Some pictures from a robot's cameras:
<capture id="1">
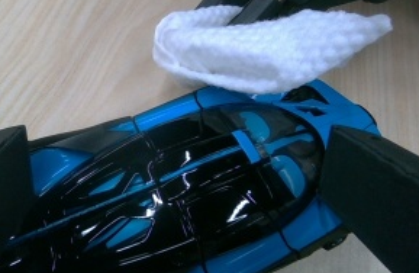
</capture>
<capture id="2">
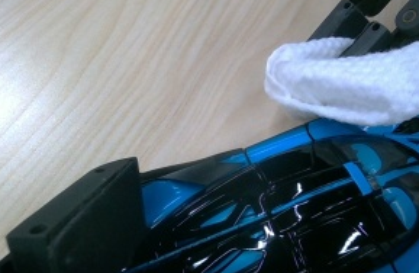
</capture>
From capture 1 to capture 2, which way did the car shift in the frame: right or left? right
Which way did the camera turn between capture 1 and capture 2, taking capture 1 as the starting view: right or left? left
